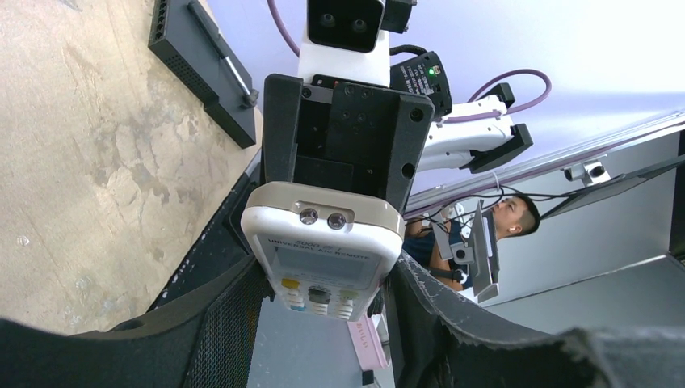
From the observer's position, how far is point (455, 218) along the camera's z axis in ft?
2.89

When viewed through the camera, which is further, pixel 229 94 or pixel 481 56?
pixel 481 56

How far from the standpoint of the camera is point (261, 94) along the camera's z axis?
738 millimetres

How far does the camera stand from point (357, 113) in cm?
21.4

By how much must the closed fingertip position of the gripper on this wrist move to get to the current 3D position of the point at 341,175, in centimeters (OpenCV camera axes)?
(0.4, -3.8, 7.9)

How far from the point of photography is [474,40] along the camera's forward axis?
673 mm

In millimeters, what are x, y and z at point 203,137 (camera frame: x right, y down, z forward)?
(-189, -78, 454)

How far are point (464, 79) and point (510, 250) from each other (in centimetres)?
241.9

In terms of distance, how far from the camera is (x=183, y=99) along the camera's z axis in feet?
1.43

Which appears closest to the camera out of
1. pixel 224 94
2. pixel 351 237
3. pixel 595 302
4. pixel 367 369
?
pixel 351 237

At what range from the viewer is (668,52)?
27.07 inches

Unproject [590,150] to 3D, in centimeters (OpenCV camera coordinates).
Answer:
(53.9, -10.3, 76.3)

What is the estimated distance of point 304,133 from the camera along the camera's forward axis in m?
0.22

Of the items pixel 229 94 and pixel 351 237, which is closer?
pixel 351 237

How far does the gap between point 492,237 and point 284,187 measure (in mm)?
674

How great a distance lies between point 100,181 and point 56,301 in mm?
100

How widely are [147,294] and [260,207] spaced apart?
0.808 feet

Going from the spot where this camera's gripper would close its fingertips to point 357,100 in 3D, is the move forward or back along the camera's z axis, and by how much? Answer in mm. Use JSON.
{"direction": "forward", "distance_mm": 63}

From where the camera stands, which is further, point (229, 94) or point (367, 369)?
point (367, 369)

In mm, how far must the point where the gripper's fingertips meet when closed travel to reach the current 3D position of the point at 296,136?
84

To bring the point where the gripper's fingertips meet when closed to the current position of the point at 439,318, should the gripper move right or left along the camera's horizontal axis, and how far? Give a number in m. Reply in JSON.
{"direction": "right", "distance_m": 0.029}

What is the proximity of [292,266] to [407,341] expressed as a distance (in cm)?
4.6

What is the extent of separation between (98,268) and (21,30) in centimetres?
18.4

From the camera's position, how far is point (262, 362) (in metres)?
0.41

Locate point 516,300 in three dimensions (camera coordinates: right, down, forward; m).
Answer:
(1.461, 0.894, 2.989)

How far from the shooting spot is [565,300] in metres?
2.83

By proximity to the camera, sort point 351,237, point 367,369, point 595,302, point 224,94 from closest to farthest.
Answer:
1. point 351,237
2. point 224,94
3. point 367,369
4. point 595,302
